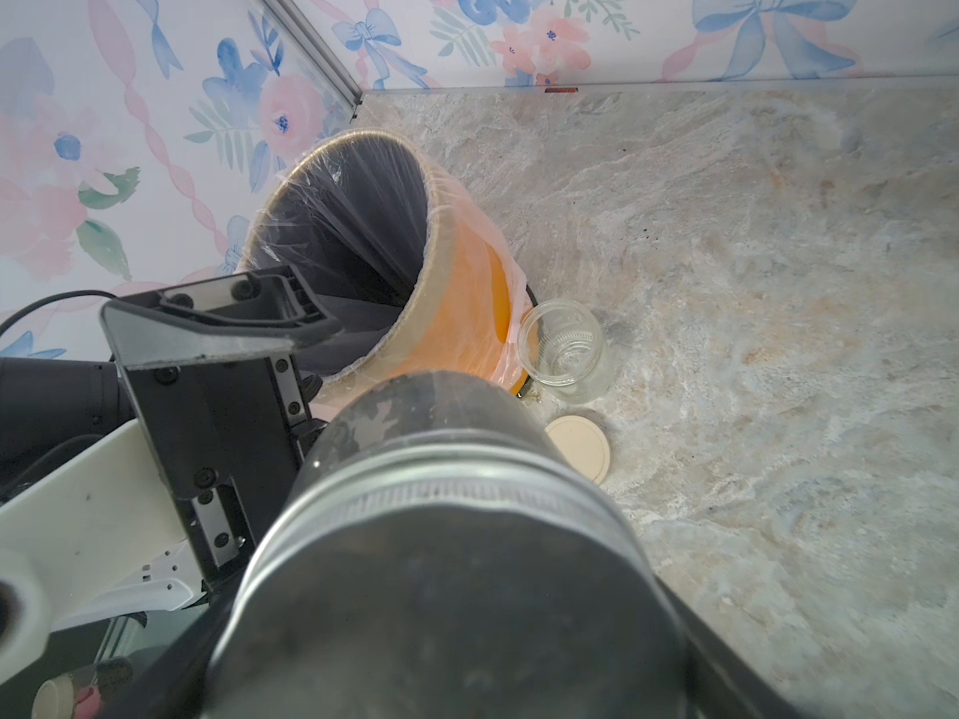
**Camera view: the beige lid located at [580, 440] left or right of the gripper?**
right

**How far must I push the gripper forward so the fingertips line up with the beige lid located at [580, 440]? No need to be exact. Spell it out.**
thirty-one centimetres

